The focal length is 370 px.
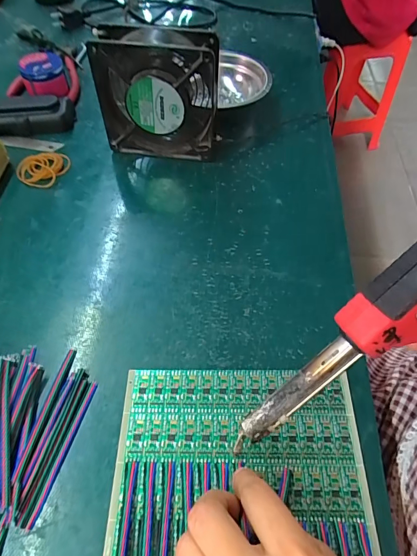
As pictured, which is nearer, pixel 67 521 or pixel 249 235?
pixel 67 521

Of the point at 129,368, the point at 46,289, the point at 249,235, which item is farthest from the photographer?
the point at 249,235

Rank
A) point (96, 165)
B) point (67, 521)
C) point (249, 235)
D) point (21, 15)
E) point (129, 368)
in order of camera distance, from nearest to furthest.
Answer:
1. point (67, 521)
2. point (129, 368)
3. point (249, 235)
4. point (96, 165)
5. point (21, 15)

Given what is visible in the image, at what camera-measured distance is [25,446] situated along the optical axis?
0.253 m

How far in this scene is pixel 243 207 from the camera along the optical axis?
1.262 feet

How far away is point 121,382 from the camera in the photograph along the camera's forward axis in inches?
11.12

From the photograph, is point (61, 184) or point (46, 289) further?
point (61, 184)

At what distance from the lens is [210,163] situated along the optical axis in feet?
1.383

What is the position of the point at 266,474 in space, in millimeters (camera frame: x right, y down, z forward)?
(38, 130, 246)

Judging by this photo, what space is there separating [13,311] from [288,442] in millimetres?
244

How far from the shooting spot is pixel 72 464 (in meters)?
0.249

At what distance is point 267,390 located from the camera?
10.83 inches

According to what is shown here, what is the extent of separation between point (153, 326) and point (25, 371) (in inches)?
3.94

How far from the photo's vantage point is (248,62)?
1.560ft

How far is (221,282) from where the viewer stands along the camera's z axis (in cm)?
33.5

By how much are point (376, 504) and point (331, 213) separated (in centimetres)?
25.5

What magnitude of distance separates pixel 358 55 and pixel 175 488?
4.834ft

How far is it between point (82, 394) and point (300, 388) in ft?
0.526

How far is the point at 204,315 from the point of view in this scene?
0.315m

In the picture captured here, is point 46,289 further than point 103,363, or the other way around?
point 46,289

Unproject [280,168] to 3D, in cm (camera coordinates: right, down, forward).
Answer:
(8.2, -12.6, 42.5)

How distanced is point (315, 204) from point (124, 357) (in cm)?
24.7

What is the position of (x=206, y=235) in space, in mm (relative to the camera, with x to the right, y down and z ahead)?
(-2, -42, 363)
